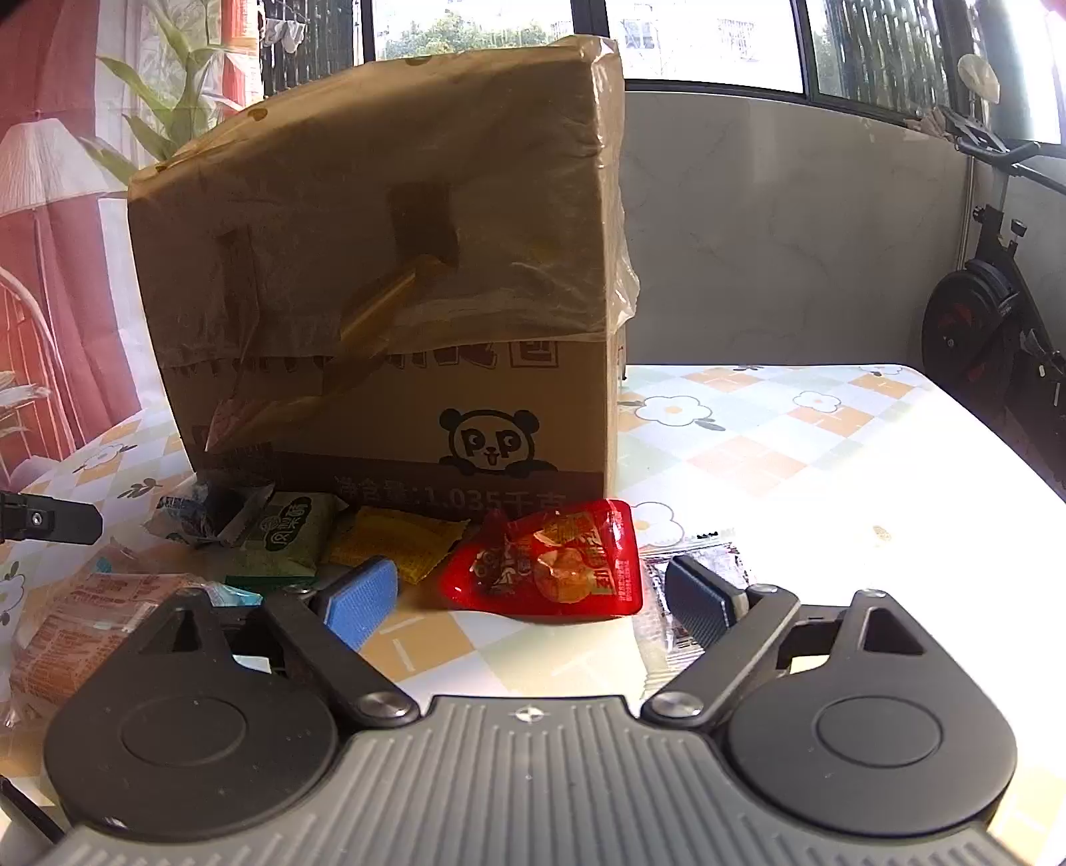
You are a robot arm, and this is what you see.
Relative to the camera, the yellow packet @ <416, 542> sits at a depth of 9.1in.
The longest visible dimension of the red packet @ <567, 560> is 3.3in.
